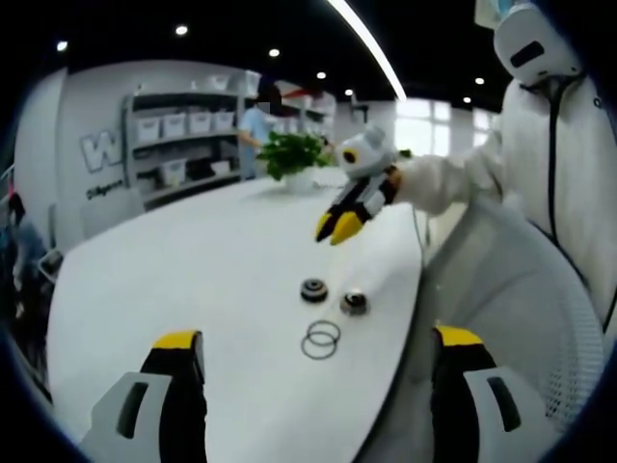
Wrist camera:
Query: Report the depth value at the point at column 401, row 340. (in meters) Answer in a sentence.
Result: From where the picture was taken, the point at column 401, row 340 is about 0.229 meters away.
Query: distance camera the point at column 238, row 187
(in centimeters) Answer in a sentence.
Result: Along the camera's viewing axis, the point at column 238, row 187 is 119.6 centimeters out.
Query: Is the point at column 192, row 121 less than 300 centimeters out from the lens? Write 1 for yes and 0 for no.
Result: 1
